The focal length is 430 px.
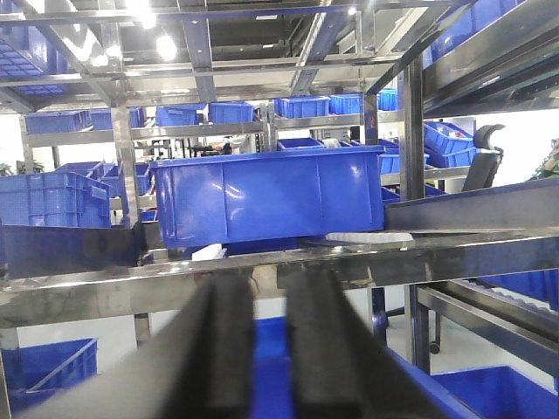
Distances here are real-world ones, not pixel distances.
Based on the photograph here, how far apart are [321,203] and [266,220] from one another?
0.112 metres

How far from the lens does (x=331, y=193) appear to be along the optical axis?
2.747 feet

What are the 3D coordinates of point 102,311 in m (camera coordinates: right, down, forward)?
(-0.162, 0.118, 0.424)

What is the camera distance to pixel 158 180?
0.808 metres

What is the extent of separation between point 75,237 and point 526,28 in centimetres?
79.5

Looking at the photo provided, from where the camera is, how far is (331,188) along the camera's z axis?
32.99 inches

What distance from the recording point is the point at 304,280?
102 mm

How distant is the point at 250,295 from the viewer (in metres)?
0.101

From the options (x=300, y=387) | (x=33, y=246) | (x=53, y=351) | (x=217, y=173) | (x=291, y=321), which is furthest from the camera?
(x=53, y=351)

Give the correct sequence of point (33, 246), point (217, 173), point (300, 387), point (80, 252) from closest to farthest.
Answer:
point (300, 387)
point (33, 246)
point (80, 252)
point (217, 173)

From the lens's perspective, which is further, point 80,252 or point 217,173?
point 217,173

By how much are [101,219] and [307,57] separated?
0.585m

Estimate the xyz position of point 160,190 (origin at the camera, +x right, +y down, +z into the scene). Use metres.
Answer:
(-0.204, 0.000, 0.811)

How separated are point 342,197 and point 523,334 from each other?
37.9cm

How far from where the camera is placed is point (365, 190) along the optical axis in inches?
32.96

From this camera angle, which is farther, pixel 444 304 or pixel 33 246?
pixel 444 304

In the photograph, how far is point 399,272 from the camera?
0.459 m

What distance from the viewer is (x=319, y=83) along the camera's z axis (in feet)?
3.624

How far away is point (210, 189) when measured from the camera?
2.670 ft

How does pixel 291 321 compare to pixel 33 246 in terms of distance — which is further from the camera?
pixel 33 246

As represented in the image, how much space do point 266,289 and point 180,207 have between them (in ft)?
1.337

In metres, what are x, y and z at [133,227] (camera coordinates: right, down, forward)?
(-0.333, 0.091, 1.064)

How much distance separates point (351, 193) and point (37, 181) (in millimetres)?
595
